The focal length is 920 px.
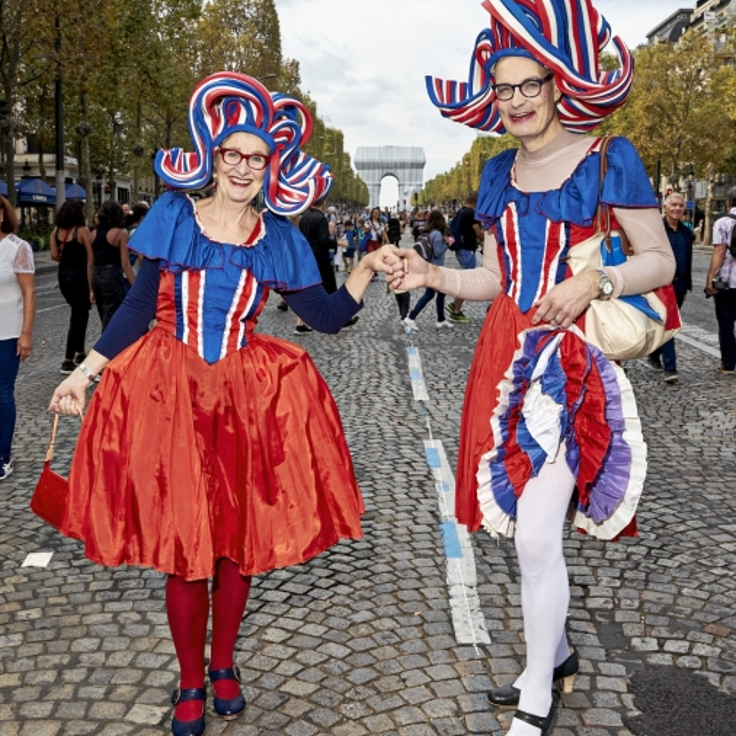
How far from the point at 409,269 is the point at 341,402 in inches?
199

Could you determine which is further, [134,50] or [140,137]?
[140,137]

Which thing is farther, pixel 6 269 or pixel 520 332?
pixel 6 269

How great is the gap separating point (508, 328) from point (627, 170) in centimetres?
57

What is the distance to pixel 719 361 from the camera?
33.5ft

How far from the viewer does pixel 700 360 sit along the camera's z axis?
34.0ft

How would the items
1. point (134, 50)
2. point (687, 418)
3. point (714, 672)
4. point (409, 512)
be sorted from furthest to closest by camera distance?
point (134, 50) → point (687, 418) → point (409, 512) → point (714, 672)

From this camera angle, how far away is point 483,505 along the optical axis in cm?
277

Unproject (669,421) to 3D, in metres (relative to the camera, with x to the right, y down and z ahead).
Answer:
(2.37, 0.42, 7.18)

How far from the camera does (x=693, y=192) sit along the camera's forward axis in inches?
2843

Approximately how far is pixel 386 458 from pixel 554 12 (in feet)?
12.6

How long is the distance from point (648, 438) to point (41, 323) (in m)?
9.81

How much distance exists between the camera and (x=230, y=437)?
273 centimetres

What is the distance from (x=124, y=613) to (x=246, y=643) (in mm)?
600

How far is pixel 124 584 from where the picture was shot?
405 centimetres

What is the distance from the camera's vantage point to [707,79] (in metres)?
51.3

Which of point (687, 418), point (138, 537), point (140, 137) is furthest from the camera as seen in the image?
point (140, 137)

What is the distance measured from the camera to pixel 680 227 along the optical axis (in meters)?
9.12

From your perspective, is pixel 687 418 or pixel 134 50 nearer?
pixel 687 418

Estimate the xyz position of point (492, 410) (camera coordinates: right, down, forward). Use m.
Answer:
(0.38, 0.13, 2.80)

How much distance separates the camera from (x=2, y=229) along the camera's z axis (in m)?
5.70

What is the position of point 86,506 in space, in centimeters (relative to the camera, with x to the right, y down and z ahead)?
(-82, 40, 270)

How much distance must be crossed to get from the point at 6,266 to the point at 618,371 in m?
4.19
